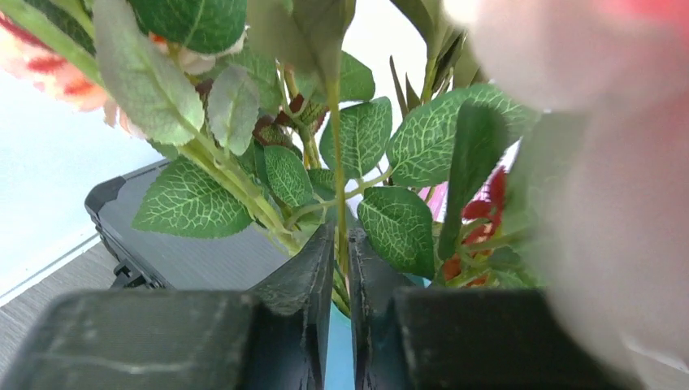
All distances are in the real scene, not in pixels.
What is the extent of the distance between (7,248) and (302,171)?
22.53 inches

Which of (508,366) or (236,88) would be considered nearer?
(508,366)

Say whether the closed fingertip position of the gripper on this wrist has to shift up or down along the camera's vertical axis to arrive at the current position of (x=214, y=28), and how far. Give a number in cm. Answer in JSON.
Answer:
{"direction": "up", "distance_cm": 5.7}

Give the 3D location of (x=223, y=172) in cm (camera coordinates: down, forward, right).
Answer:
(-0.8, 11.2, -3.9)

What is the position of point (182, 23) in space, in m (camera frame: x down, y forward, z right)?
(-0.040, 0.081, -0.038)

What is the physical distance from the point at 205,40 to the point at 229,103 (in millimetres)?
21

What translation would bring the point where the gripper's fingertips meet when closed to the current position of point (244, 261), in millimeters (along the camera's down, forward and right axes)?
(51, 217, -104)

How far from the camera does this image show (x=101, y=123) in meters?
0.528

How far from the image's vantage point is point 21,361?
30 mm

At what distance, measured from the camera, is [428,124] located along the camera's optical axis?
4.38 inches

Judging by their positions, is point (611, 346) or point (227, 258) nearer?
point (611, 346)

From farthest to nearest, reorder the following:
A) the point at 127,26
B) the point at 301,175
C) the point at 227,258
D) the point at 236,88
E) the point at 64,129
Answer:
the point at 64,129
the point at 227,258
the point at 301,175
the point at 236,88
the point at 127,26

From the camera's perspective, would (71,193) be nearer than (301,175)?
No

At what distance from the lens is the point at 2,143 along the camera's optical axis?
43.0 cm

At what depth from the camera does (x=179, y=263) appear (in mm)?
357

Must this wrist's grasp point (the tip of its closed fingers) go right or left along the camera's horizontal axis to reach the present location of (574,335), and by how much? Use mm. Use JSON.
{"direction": "right", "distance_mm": 24}

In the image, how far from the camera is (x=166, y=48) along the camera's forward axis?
83 mm

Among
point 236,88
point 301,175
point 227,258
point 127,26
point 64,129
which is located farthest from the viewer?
point 64,129

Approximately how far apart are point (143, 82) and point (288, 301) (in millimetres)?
60

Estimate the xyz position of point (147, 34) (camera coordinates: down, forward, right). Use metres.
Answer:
(-0.037, 0.079, -0.045)

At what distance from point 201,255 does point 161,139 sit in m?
0.305

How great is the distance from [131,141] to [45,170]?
0.131m

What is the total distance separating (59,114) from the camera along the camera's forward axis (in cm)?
47.2

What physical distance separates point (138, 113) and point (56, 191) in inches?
22.29

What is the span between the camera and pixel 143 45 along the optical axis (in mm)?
79

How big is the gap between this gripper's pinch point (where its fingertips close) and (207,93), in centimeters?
7.7

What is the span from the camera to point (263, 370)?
43 mm
